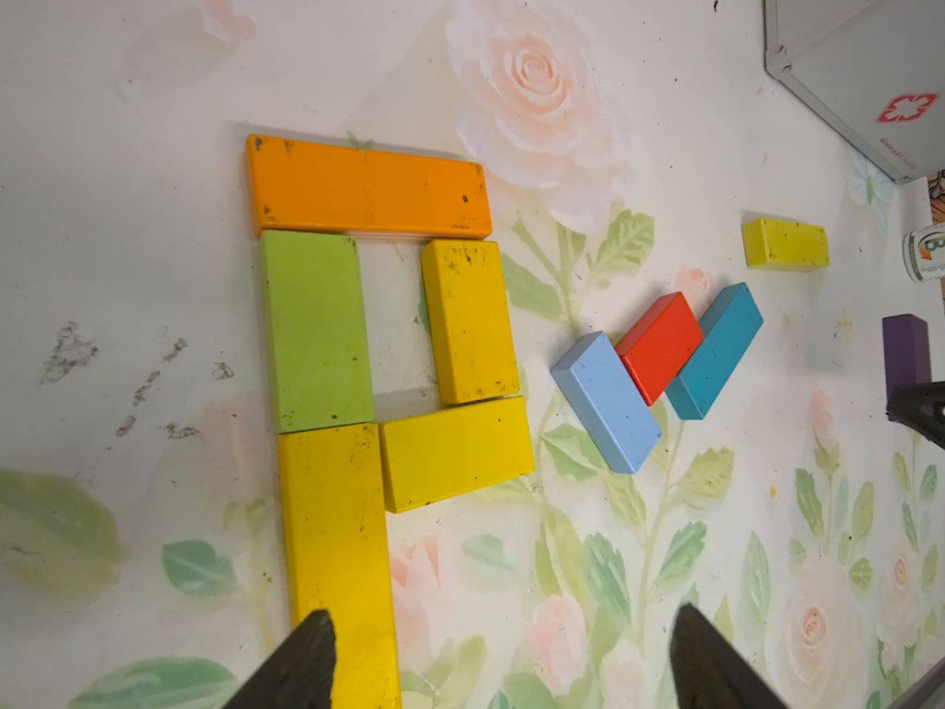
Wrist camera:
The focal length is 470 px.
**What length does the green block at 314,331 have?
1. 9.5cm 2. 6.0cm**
2.

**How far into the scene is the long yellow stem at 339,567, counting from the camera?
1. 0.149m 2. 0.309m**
1.

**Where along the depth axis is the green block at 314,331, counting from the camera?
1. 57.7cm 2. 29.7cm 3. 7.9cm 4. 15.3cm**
4.

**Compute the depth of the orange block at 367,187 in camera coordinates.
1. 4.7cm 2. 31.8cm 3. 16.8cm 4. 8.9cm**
3.

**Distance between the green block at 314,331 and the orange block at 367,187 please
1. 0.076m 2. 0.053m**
2.

